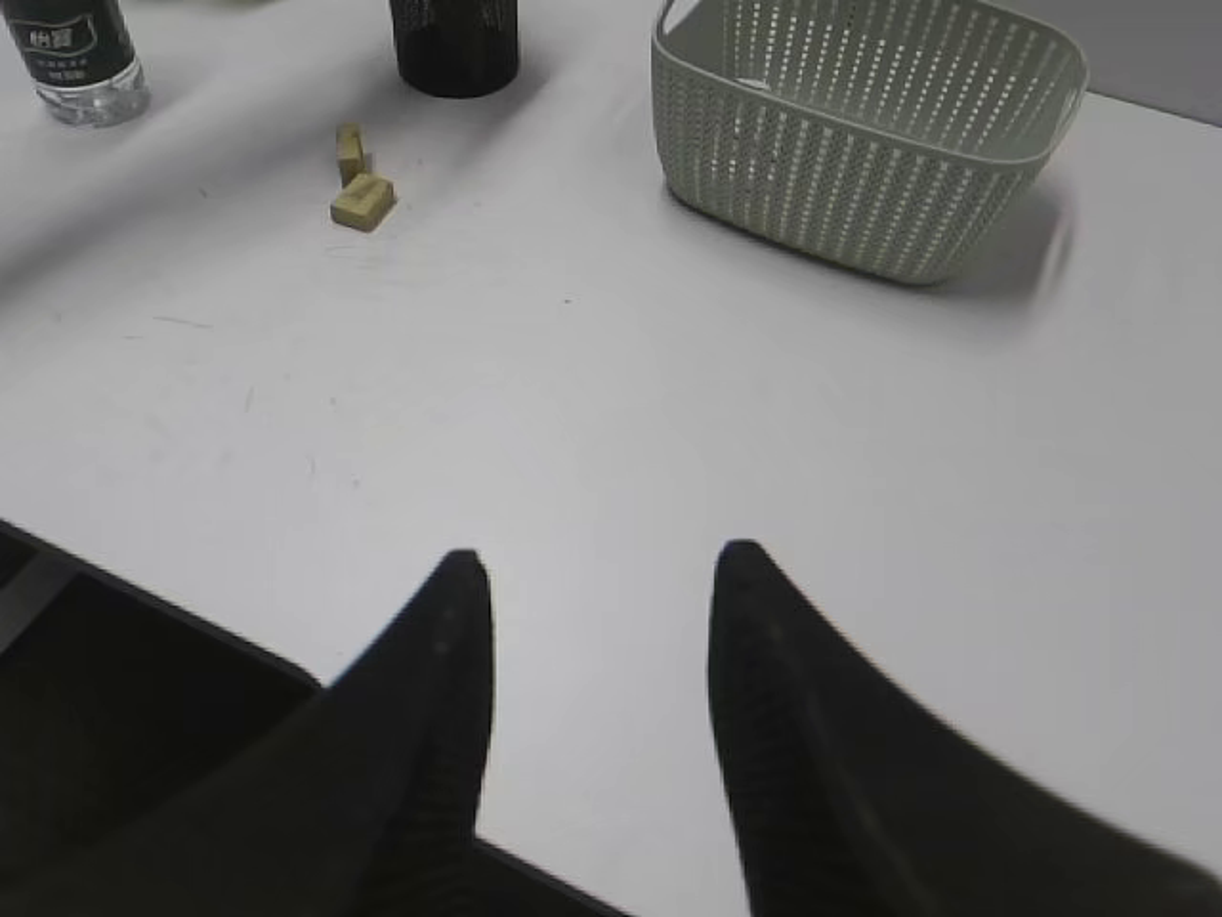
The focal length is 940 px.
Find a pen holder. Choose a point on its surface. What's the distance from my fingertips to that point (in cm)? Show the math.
Where the fingertips would meet: at (605, 619), depth ≈ 12.1 cm
Pen holder: at (457, 41), depth ≈ 56.1 cm
Forward = object depth - fingertip depth = 56.1 - 12.1 = 44.0 cm
Right of the fingertips ≈ -9.3 cm
Down from the fingertips ≈ -25.2 cm
Distance = √(forward² + right² + down²) = √(44.0² + (-9.3)² + (-25.2)²) = 51.6 cm
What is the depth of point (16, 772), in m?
1.021
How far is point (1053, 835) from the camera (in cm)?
6.3
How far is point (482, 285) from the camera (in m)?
0.482
